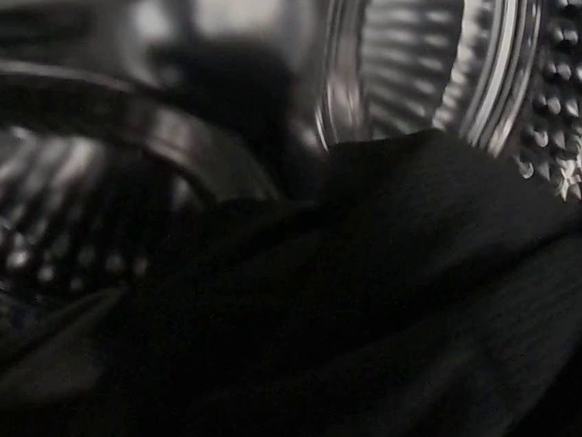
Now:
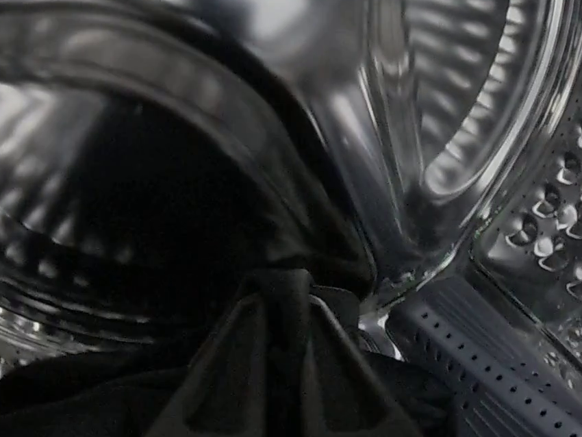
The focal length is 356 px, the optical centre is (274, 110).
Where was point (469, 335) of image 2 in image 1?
hidden
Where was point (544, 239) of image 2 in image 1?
hidden
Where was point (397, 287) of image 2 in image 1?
hidden
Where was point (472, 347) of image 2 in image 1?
hidden
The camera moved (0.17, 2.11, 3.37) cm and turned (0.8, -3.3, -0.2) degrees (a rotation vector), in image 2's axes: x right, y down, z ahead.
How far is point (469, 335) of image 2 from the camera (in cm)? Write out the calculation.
Match in image 1: hidden, so can't triangulate
Depth by eye ≈ 16.2 cm
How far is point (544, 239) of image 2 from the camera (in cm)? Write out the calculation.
Match in image 1: hidden, so can't triangulate
Depth by eye ≈ 19.3 cm
